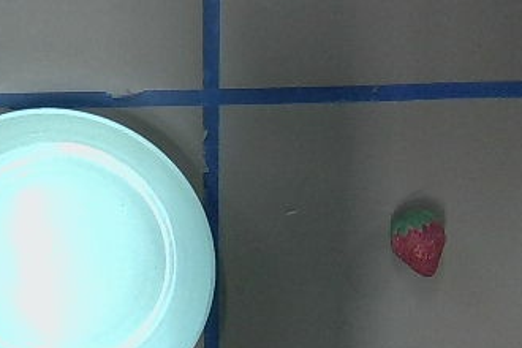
Panning which way, left or right, would be sensible if you want the strawberry at [418, 231] centred in the shot? Right.
If someone claimed the strawberry at [418, 231] is smaller than the plate at [52, 266], would they be in error? No.
To photograph it on a seamless paper sweep, which of the plate at [52, 266] or the strawberry at [418, 231] would need the longer sheet? The plate.
